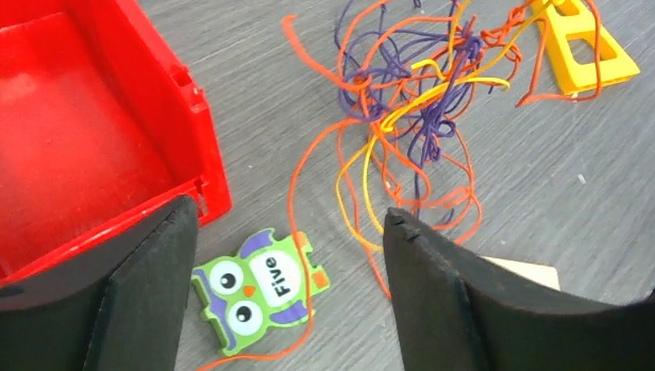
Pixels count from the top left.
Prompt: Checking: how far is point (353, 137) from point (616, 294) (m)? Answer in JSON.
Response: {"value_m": 0.23}

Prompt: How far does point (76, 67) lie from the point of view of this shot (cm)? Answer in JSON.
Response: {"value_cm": 27}

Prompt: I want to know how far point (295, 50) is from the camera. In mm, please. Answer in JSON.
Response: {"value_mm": 333}

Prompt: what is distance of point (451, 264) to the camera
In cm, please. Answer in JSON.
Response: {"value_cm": 10}

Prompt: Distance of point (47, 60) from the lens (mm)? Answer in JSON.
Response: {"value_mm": 262}

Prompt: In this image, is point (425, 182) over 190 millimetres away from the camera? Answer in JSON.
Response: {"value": true}

